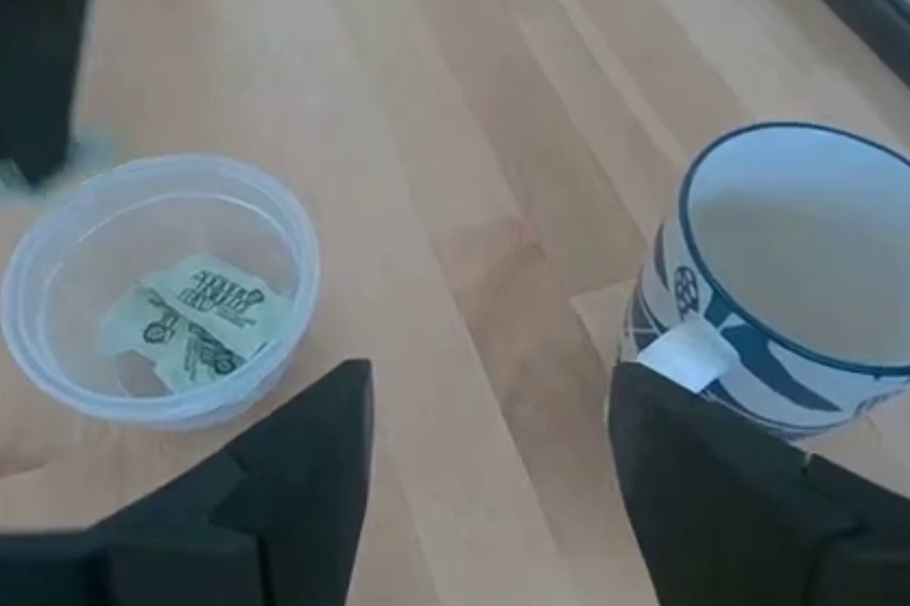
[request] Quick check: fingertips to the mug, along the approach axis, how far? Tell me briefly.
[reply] 0.124 m along the approach axis.
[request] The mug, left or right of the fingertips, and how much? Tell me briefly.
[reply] 0.120 m to the right, more or less.
